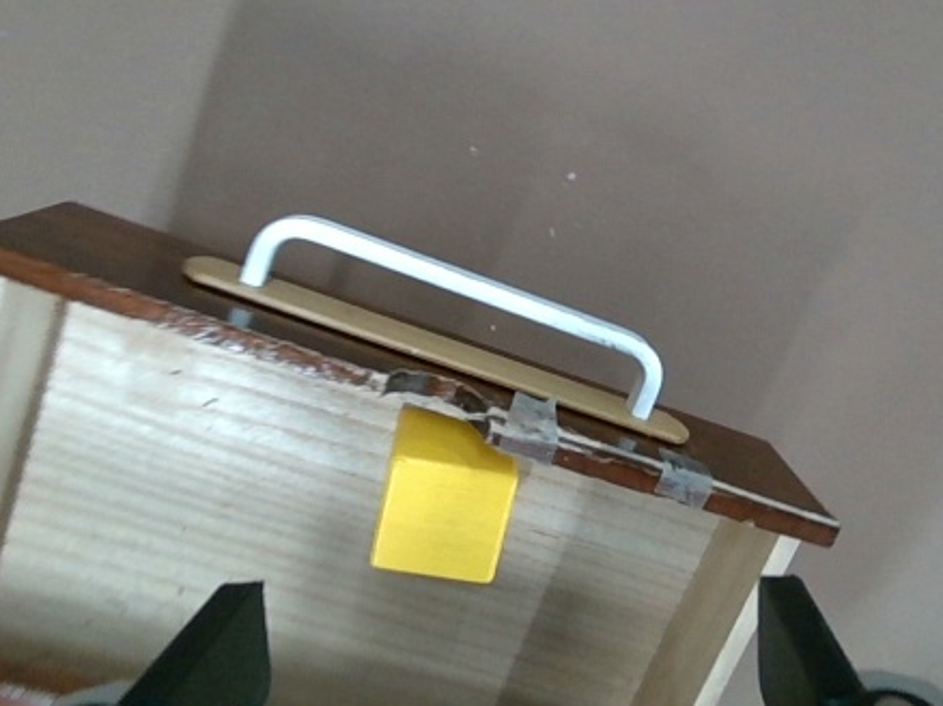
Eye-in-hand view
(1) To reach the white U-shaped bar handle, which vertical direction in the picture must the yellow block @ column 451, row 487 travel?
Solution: up
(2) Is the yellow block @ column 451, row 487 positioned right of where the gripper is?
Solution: no
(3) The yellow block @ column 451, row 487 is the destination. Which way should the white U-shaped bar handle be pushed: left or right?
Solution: right
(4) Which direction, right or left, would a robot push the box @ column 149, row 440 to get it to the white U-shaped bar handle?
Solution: right
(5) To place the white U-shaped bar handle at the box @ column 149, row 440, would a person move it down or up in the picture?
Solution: down
